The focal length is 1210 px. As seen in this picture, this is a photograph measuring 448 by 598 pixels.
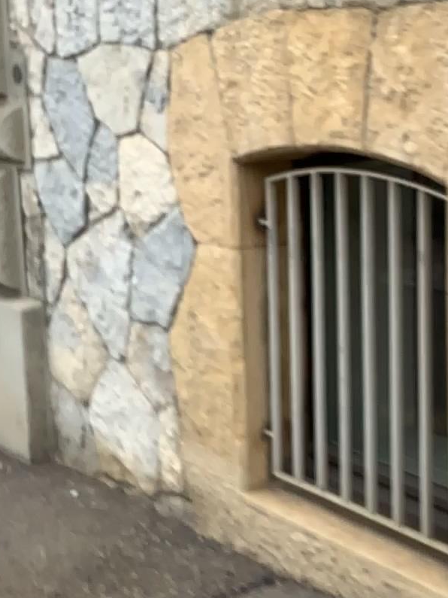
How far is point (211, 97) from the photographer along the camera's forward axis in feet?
11.3

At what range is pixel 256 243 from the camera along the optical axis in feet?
11.5

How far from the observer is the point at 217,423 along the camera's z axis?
3.72 m

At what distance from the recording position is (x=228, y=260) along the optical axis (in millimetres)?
3570

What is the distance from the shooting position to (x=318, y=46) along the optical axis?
10.00ft

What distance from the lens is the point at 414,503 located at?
3.53m

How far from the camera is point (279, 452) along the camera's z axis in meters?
3.65

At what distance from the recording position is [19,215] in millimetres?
4596

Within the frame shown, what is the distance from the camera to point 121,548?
3835 mm
